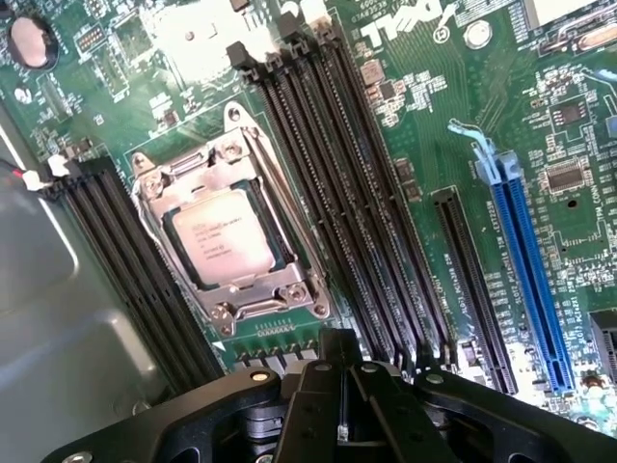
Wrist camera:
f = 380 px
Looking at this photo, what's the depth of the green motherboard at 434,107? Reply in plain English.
Close to 0.137 m.
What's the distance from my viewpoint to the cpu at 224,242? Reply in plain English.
Close to 0.175 m.
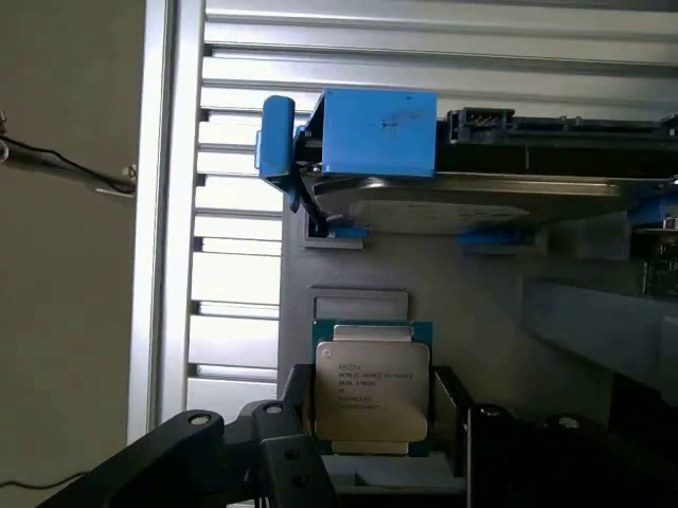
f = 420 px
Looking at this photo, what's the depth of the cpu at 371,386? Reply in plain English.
Close to 0.137 m.
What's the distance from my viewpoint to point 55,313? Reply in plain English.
Close to 1.004 m.
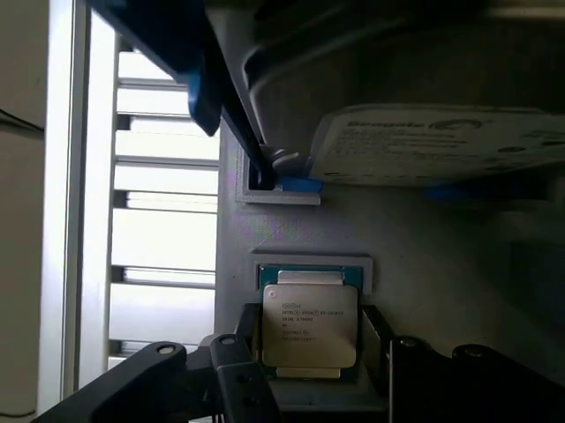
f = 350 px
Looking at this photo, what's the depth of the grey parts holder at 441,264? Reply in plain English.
Close to 0.164 m.
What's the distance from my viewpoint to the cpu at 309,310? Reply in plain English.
Close to 0.144 m.
